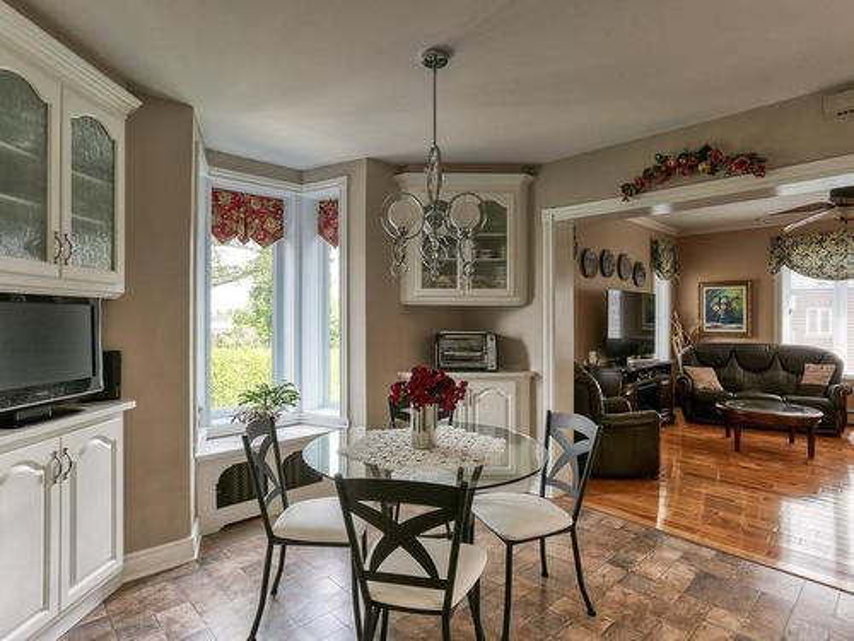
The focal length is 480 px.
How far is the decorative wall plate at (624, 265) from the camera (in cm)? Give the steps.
Opposite edges: (625, 253), (623, 281)
True size ≈ 34.9 cm
Apparent size = sqrt((625 - 623)^2 + (281 - 253)^2) = 28 px
Depth = focal length * true size / apparent size = 480 * 34.9 / 28 = 598.3 cm
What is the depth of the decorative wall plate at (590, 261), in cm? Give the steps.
Opposite edges: (588, 248), (588, 278)
True size ≈ 34.7 cm
Apparent size = 278 - 248 = 30 px
Depth = focal length * true size / apparent size = 480 * 34.7 / 30 = 555.2 cm
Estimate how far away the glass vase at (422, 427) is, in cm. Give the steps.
Opposite edges: (424, 405), (424, 450)
True size ≈ 20.8 cm
Apparent size = 450 - 405 = 45 px
Depth = focal length * true size / apparent size = 480 * 20.8 / 45 = 221.9 cm
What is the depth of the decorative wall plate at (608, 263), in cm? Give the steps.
Opposite edges: (608, 249), (607, 278)
True size ≈ 34.5 cm
Apparent size = sqrt((608 - 607)^2 + (278 - 249)^2) = 29 px
Depth = focal length * true size / apparent size = 480 * 34.5 / 29 = 571.0 cm
